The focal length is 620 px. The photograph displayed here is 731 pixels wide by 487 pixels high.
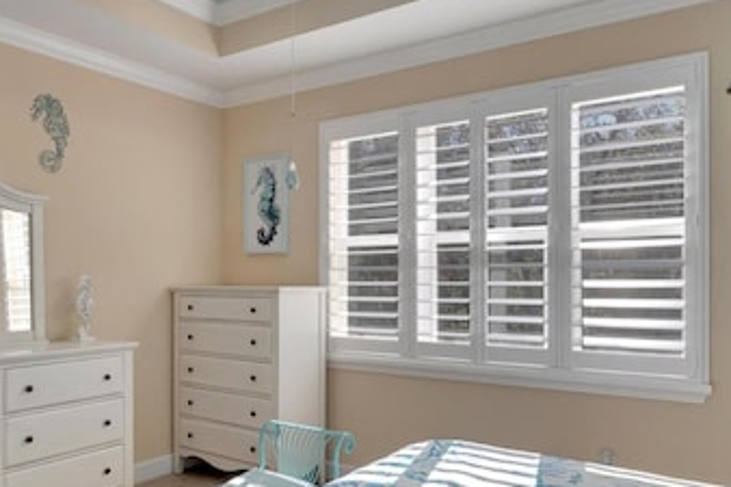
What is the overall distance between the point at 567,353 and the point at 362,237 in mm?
1450

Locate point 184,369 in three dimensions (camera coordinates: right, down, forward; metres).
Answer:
(-1.22, 0.85, 4.10)

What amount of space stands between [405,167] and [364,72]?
2.29ft

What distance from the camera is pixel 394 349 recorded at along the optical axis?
3.76 m

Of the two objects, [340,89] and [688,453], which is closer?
[688,453]

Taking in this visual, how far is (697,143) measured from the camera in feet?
9.46

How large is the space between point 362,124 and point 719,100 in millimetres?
1963

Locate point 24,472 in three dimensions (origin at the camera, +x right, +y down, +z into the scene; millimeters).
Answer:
(-1633, 1101, 2881)

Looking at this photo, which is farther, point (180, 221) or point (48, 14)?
point (180, 221)

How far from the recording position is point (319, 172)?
4.12m

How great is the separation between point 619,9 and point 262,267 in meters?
2.70

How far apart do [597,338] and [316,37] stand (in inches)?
88.1

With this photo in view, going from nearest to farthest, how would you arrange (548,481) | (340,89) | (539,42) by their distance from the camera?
(548,481)
(539,42)
(340,89)

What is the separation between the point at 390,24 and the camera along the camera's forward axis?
11.1 ft

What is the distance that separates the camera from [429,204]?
12.0 ft

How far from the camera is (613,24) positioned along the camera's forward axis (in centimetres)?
315

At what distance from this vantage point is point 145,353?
4034 millimetres

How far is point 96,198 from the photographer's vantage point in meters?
3.81

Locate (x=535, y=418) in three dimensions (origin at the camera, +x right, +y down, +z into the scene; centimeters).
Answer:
(90, 94, 324)

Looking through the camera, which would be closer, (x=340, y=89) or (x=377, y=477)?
(x=377, y=477)

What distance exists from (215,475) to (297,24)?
2.91 metres

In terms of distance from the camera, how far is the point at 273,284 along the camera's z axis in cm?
433

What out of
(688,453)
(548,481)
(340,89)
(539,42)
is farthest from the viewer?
(340,89)
